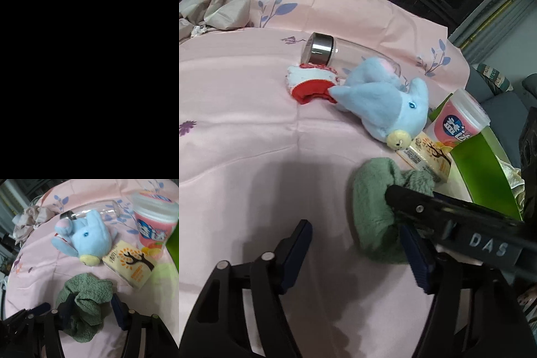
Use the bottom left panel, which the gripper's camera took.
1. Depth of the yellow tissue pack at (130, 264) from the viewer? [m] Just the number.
0.107
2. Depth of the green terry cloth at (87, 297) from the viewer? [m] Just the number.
0.101
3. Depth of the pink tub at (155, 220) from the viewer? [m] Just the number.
0.059
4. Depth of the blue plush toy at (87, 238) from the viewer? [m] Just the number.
0.112
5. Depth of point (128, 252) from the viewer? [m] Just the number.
0.116
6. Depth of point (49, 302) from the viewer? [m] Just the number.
0.153
